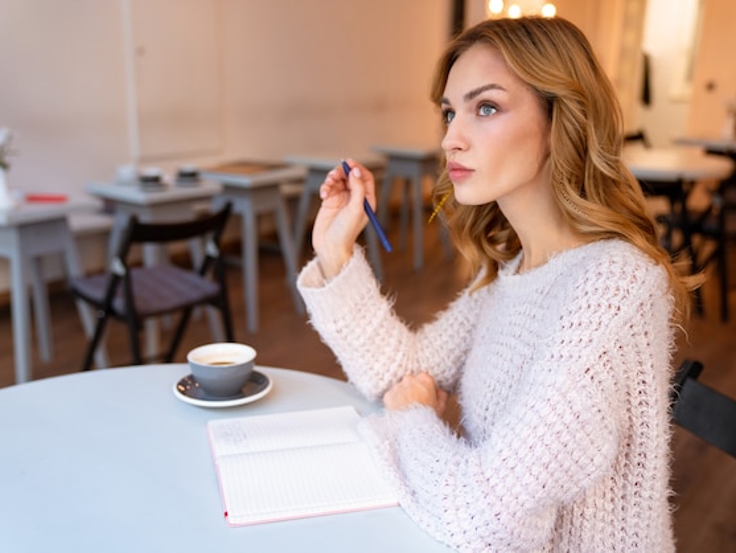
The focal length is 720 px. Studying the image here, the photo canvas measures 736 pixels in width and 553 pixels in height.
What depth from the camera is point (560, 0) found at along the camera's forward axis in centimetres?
759

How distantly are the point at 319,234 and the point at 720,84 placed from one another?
7366mm

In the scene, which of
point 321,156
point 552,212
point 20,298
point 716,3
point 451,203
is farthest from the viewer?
point 716,3

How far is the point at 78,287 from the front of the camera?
98.2 inches

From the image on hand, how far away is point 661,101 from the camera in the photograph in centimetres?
908

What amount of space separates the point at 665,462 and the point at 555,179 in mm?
387

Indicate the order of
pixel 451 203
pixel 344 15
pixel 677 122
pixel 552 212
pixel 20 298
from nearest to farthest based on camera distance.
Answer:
pixel 552 212 → pixel 451 203 → pixel 20 298 → pixel 344 15 → pixel 677 122

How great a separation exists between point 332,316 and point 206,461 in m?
0.30

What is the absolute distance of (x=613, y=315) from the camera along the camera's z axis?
84 centimetres

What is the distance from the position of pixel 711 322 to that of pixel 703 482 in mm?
1764

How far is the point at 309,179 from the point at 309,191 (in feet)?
0.23

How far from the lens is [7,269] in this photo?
360cm

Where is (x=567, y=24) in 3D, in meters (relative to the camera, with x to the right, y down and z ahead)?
(0.27, -0.34, 0.97)

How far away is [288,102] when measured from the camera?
512cm

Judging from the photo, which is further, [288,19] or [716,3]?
[716,3]

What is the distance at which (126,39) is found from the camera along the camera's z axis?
3.91 metres

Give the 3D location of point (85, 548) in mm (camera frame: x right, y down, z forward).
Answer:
(-297, 286, 762)

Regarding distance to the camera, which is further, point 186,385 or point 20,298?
point 20,298

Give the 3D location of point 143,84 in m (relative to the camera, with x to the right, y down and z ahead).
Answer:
(-1.25, -1.07, 4.04)

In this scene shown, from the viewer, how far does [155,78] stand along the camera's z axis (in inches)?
161

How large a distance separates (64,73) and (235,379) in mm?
3124

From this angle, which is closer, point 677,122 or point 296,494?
point 296,494

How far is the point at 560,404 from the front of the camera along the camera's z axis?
2.63 ft
